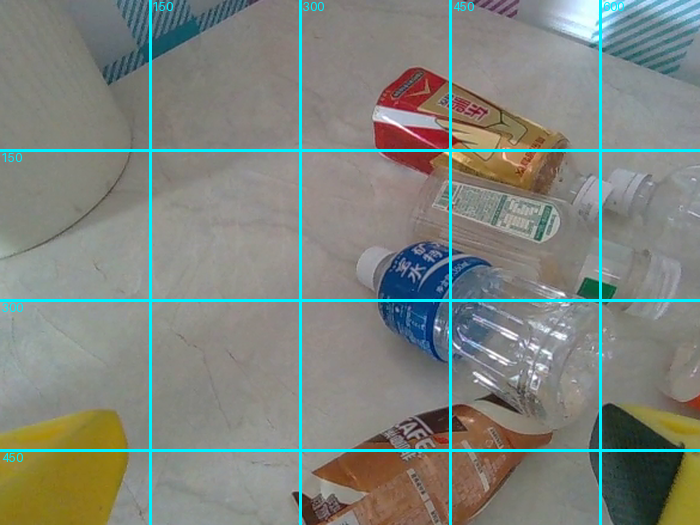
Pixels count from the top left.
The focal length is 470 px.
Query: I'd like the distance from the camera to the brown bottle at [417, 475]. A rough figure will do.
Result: Roughly 0.22 metres.
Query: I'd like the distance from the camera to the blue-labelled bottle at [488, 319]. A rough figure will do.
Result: The camera is 0.24 metres from the blue-labelled bottle at [488, 319].
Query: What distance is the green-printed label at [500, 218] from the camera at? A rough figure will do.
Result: 0.29 metres or so.
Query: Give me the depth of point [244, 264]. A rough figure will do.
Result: Point [244, 264] sits about 0.37 metres away.
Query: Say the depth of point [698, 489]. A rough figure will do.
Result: The depth is 0.07 metres.
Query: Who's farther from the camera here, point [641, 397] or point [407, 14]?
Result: Point [407, 14], by depth.
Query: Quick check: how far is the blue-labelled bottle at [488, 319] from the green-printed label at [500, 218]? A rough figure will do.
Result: They're about 0.08 metres apart.
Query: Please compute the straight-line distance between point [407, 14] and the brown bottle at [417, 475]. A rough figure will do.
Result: Just about 0.51 metres.
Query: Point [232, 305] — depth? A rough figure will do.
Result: It's about 0.35 metres away.
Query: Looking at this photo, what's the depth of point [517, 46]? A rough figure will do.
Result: I'd estimate 0.48 metres.
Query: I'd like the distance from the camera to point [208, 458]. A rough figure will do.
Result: It's roughly 0.29 metres from the lens.
